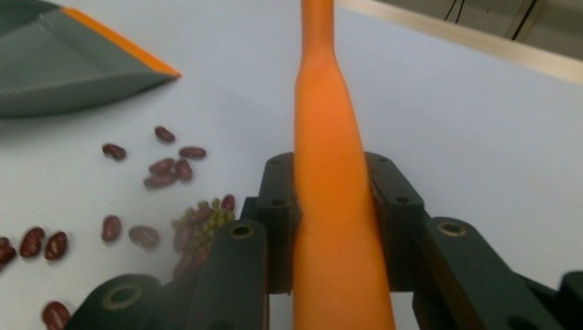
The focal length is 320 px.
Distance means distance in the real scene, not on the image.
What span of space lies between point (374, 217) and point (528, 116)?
0.222 meters

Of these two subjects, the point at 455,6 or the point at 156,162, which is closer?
the point at 156,162

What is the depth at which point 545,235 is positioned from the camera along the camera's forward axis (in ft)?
0.542

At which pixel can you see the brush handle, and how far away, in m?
[327,131], 0.092 m

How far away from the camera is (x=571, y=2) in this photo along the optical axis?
1.026 meters

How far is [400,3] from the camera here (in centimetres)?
129.8

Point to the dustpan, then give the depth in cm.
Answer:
(49, 64), 25.6 cm

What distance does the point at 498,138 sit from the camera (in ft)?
0.707

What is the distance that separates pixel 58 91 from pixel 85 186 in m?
0.069

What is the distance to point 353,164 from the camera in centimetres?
8.9

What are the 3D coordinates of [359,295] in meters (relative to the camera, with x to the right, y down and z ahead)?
(0.014, 0.027, 0.068)

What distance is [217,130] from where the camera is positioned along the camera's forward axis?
0.698ft

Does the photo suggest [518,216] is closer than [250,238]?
No

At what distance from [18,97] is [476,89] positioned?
318mm

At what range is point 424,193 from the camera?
0.181 m

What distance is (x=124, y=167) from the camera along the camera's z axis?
188 millimetres

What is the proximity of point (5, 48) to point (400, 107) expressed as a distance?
32.5cm

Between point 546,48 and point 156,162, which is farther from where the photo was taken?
point 546,48

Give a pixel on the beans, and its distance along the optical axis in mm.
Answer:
(161, 167), 185 mm

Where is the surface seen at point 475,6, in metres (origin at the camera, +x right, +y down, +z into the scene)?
(0.680, -0.586, 1.167)
